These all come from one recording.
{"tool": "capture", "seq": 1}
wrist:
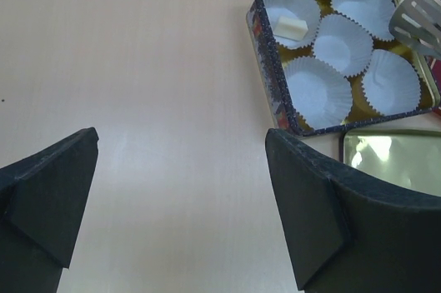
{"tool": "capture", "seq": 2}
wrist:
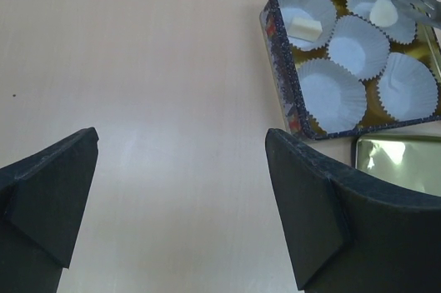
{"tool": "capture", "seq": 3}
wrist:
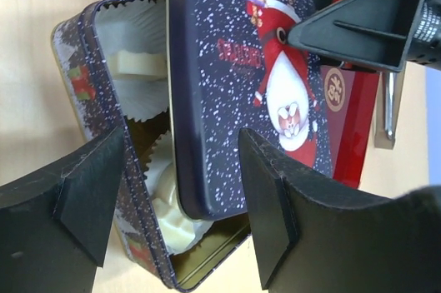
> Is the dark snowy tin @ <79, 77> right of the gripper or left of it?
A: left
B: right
A
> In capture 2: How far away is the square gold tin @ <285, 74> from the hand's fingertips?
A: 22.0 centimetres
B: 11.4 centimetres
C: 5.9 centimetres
A
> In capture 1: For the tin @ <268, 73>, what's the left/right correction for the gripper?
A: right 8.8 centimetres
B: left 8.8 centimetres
A
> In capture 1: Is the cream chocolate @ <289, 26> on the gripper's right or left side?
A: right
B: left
A
